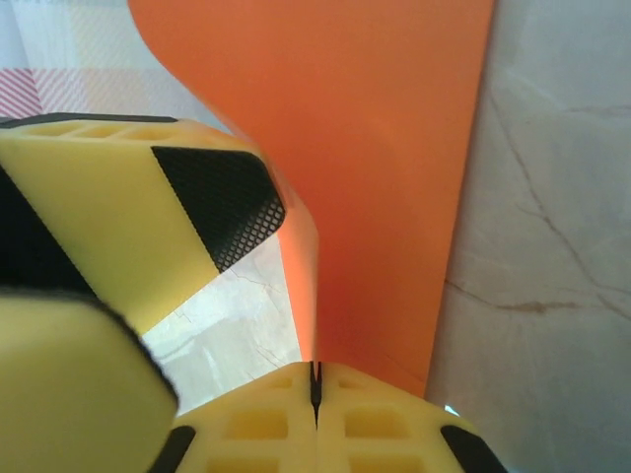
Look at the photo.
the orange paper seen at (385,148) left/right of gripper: Right
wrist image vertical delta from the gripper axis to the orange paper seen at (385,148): 6 centimeters up
